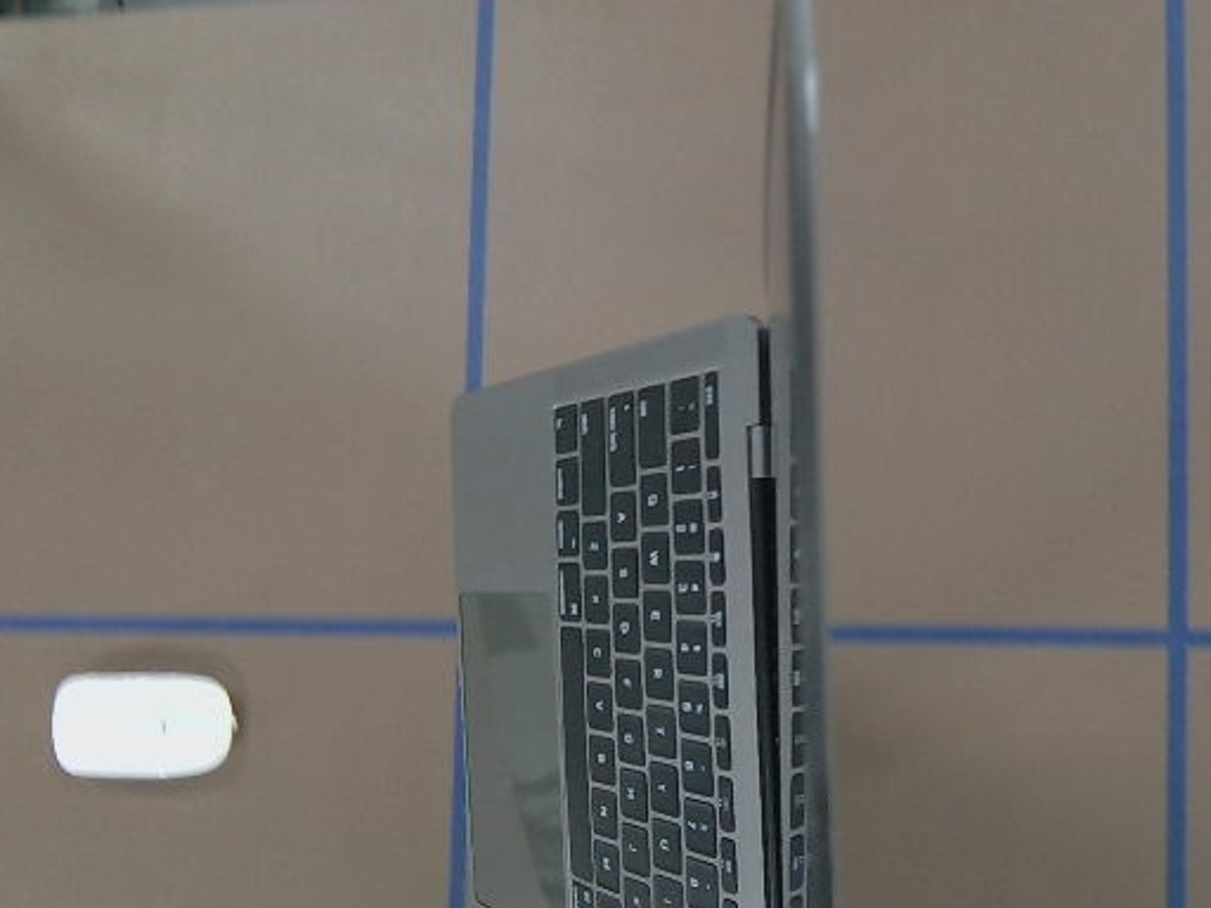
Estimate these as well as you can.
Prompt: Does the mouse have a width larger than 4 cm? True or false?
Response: true

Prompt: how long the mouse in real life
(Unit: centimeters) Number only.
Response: 12.1

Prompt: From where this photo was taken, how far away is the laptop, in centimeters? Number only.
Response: 30.5

